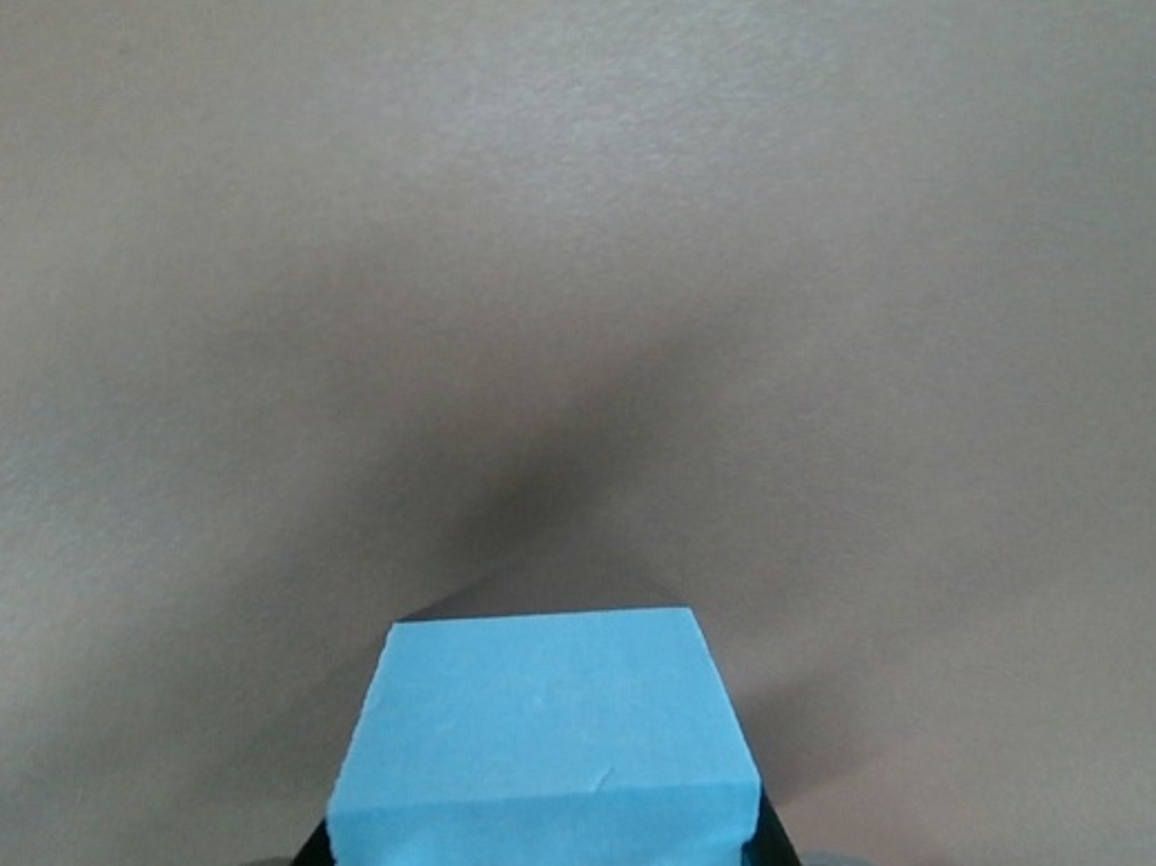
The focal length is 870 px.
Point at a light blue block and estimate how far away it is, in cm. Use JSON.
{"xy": [542, 818], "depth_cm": 12.0}
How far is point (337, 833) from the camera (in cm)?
11.8
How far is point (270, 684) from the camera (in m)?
0.172
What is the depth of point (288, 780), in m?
0.178
